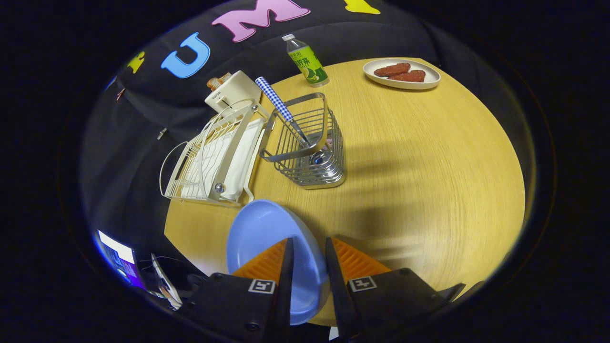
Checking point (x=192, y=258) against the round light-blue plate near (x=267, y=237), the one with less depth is the round light-blue plate near (x=267, y=237).
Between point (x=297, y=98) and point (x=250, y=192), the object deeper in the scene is point (x=250, y=192).
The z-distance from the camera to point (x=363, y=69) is 26.9 centimeters.
